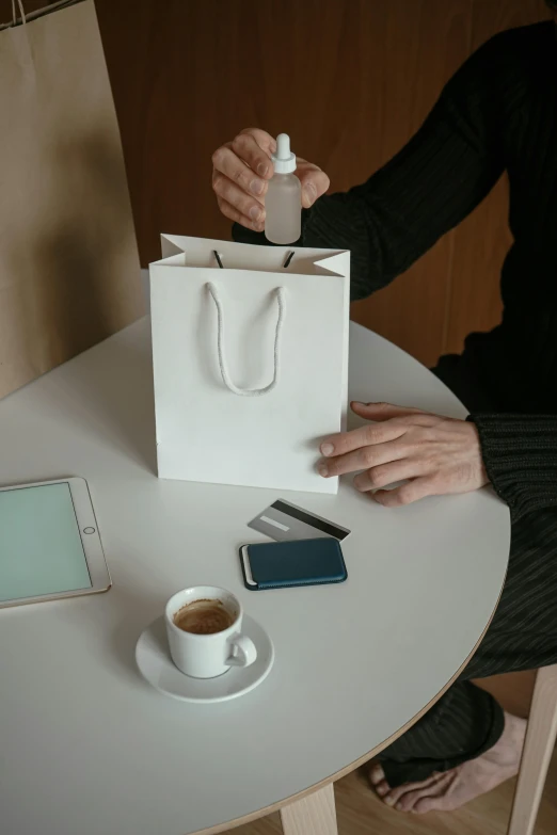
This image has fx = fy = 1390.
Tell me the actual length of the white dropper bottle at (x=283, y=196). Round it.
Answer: Maybe 0.1 m.
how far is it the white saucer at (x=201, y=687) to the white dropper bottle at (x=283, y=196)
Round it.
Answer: That's roughly 0.5 m.
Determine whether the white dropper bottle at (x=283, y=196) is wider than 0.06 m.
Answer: No
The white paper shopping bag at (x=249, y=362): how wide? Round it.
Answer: The white paper shopping bag at (x=249, y=362): about 0.2 m.
